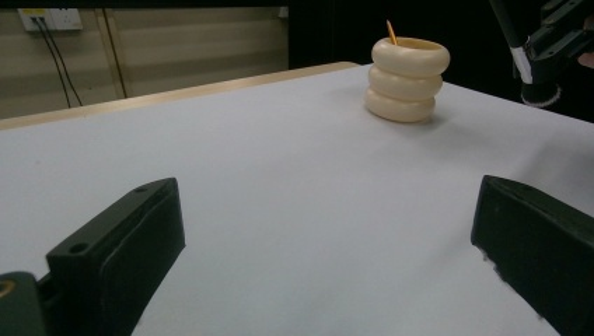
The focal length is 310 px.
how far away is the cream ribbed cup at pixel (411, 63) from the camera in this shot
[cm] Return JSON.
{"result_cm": 38.1}

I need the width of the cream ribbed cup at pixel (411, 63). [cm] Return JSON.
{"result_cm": 9.7}

